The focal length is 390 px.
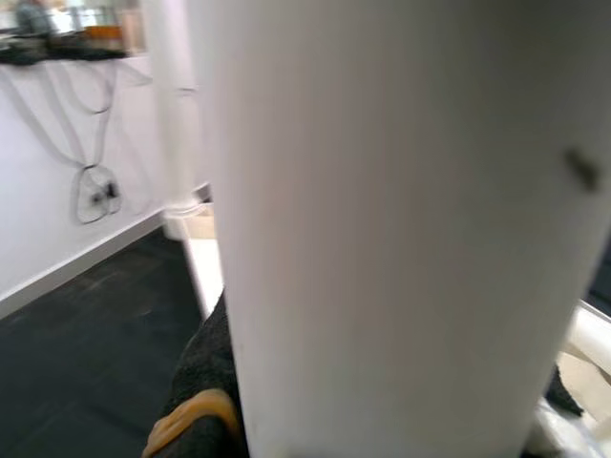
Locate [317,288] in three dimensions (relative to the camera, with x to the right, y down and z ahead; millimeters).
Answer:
(1, 9, 53)

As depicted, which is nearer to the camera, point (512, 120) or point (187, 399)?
point (512, 120)

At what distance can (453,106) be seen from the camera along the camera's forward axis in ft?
0.135

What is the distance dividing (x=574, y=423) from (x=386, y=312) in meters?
0.042

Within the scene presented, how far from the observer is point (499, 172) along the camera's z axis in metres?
0.043

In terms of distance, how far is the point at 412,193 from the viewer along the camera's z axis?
0.148 feet

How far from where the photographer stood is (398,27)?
0.039 m

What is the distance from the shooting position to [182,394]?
0.219 ft

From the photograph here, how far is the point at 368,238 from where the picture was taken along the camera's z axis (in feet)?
0.158

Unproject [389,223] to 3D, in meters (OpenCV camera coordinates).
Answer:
(0.010, 0.000, 0.047)

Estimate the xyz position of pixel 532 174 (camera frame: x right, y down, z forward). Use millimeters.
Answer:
(26, -6, 44)

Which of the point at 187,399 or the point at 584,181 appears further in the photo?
the point at 187,399

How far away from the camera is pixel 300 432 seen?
63 mm

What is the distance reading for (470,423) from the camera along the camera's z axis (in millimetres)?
59

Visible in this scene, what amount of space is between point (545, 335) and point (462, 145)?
0.033 meters

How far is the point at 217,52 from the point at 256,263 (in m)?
0.029

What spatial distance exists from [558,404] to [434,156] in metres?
0.053

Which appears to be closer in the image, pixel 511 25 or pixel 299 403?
pixel 511 25

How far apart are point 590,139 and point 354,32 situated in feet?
0.097

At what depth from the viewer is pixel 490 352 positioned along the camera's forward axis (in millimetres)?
54
